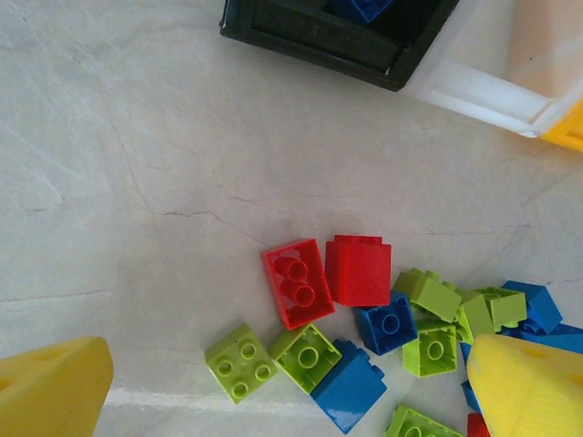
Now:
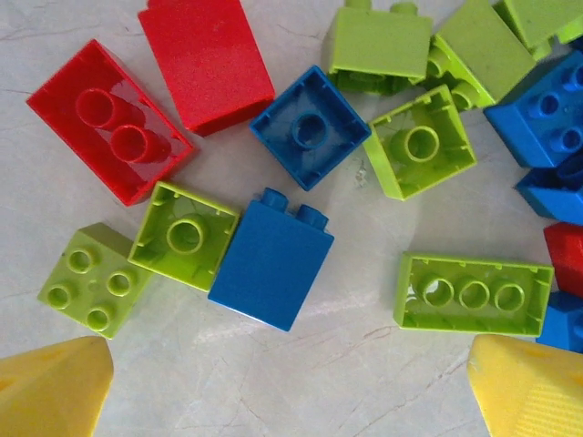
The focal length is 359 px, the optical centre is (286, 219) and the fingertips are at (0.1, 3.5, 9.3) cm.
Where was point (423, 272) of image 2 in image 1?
[408, 420]
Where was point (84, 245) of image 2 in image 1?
[254, 342]
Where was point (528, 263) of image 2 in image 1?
[458, 432]
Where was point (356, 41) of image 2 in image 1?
[429, 295]
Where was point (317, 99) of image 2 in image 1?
[397, 309]
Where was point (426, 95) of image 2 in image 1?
[445, 327]
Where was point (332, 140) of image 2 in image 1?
[397, 333]
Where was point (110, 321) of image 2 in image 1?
[247, 394]
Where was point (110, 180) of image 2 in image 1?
[288, 312]
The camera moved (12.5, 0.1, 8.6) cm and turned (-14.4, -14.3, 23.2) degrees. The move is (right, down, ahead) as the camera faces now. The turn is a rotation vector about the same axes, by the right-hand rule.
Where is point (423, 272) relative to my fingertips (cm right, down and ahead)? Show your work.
Match in image 1: (408, 420)
Lens distortion: small
Corrected for the turn = (408, 420) rotated by (14.4, 14.3, -23.2) degrees = (560, 253)
Shift in x = 560 - 423 = 137 px
Pixels from centre = 560 - 286 = 274 px
Depth = (focal length × move right - pixels from centre × move ahead) / shift = (359 × 12.5 - 274 × 8.6) / 137 = (4487.5 - 2356.4) / 137 = 2131.1 / 137 = 15.6 cm
Right of the camera = (x - centre x) × depth / focal length = (423 - 286) × 15.6 / 359 = 6.0 cm
Down from the camera = (y - centre y) × depth / focal length = (272 - 219) × 15.6 / 359 = 2.3 cm
From the fingertips = (right, down, depth) - fingertips = (6.0, 2.3, 15.6) - (0.1, 3.5, 9.3) = (5.9, -1.2, 6.3) cm
Between the fingers? no
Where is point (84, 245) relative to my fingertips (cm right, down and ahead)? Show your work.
Match in image 1: (254, 342)
Lens distortion: small
Corrected for the turn = (254, 342) rotated by (14.4, 14.3, -23.2) degrees = (374, 236)
Shift in x = 374 - 84 = 290 px
Pixels from centre = 374 - 286 = 88 px
Depth = (focal length × move right - pixels from centre × move ahead) / shift = (359 × 12.5 - 88 × 8.6) / 290 = (4487.5 - 756.8) / 290 = 3730.7 / 290 = 12.9 cm
Right of the camera = (x - centre x) × depth / focal length = (84 - 286) × 12.9 / 359 = -7.3 cm
Down from the camera = (y - centre y) × depth / focal length = (245 - 219) × 12.9 / 359 = 0.9 cm
From the fingertips = (right, down, depth) - fingertips = (-7.3, 0.9, 12.9) - (0.1, 3.5, 9.3) = (-7.4, -2.6, 3.6) cm
Between the fingers? no
